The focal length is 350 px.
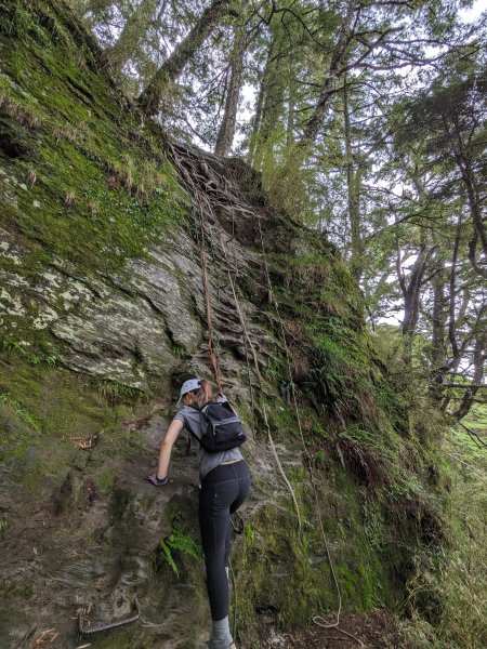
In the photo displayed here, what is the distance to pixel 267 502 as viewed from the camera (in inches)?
137

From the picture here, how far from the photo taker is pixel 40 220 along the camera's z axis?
3359mm

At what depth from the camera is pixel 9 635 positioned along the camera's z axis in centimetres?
187

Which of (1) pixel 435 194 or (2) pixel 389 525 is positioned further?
(1) pixel 435 194

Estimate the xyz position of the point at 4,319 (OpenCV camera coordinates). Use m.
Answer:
(-1.84, -0.04, 2.69)

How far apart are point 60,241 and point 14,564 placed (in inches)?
105

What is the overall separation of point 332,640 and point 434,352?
270 inches

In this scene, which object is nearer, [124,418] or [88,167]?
[124,418]

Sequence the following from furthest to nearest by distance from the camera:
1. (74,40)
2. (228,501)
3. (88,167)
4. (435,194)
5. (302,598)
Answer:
(435,194)
(74,40)
(88,167)
(302,598)
(228,501)

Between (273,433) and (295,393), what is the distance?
2.71 ft

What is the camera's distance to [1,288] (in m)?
2.76

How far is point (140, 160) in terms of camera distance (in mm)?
5234

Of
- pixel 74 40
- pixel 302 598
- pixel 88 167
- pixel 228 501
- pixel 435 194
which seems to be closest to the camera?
pixel 228 501

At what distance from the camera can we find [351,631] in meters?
3.46

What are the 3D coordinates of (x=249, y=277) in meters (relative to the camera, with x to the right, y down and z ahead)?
(0.10, -0.81, 5.97)

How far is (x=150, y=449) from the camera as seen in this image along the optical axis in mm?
2977

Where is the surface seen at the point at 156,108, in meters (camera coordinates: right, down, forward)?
(-1.55, -3.84, 6.20)

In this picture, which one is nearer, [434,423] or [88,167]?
[88,167]

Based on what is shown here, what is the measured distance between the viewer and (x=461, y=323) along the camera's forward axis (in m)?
9.64

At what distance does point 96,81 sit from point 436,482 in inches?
327

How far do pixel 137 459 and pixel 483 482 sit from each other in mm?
6766

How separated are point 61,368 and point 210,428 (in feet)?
4.36

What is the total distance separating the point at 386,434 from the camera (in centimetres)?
531
